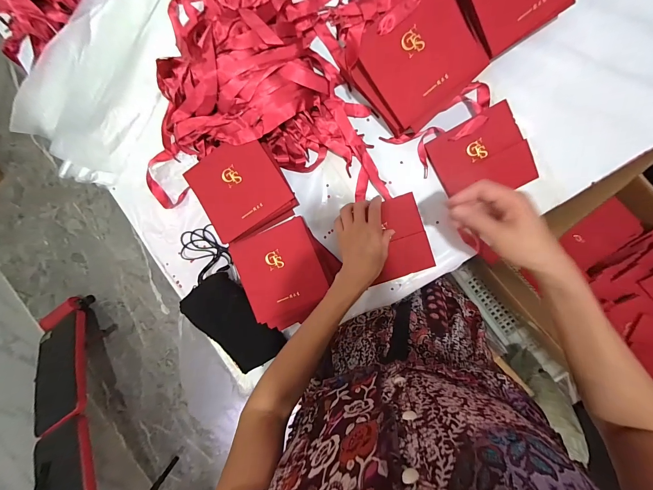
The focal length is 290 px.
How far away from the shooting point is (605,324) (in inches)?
12.11

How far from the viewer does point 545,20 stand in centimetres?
41.9

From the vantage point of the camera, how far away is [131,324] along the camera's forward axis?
4.979ft

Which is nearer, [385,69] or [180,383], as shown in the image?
[385,69]

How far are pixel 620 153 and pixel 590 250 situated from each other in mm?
380

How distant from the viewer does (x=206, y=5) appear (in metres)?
0.477

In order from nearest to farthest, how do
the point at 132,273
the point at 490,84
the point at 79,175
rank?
1. the point at 490,84
2. the point at 79,175
3. the point at 132,273

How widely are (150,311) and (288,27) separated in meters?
1.501

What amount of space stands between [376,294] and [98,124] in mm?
578

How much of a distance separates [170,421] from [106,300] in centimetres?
74.7

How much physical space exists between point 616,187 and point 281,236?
0.570 m

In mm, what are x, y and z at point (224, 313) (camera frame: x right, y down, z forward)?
(-194, 130, 557)

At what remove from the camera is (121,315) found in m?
1.522

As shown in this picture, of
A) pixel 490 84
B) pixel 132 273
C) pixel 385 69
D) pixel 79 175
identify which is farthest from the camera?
pixel 132 273

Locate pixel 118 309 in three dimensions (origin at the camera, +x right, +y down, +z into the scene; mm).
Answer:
(-1081, 338, 1524)

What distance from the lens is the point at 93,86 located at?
518 millimetres

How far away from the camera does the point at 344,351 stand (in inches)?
18.18

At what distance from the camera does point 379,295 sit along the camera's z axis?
53.7 centimetres

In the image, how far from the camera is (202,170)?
48.7 centimetres

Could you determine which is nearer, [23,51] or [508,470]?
[508,470]

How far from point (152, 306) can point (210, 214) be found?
1.273 meters

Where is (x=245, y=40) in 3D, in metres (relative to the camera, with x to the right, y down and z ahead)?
(-0.122, -0.308, 0.441)

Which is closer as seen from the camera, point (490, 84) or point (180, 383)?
point (490, 84)
